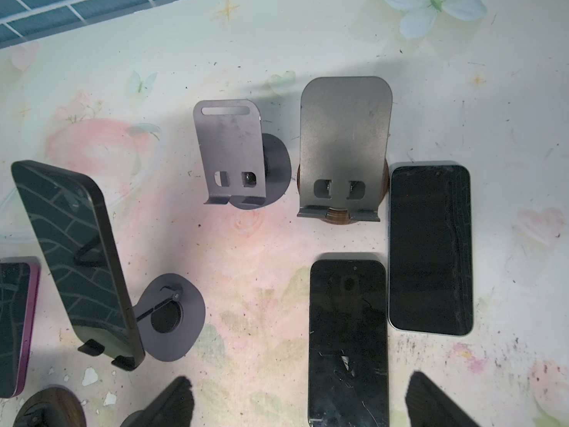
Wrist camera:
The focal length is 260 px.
- Which side edge of the image is the black phone @ (347, 362) not nearer to than the grey-edged phone @ (62, 198), left or right?
- Left
- If the two were slid sideways, each keeping its distance from the camera, until they overlapped in the picture, which of the grey-edged phone @ (62, 198) or the black phone @ (347, 362) would be partly hidden?
- The black phone
- To put the grey-edged phone @ (62, 198) at the image centre by sliding the object itself, should it move left or right?
- Right
- Scanning the photo from top to bottom, which of the black phone @ (347, 362) or the grey-edged phone @ (62, 198) would you reach first?
- The grey-edged phone
- If this were one lens of a stereo pair, which would show the larger disparity between left and right images: the grey-edged phone @ (62, 198) or the black phone @ (347, 362)?
- The grey-edged phone
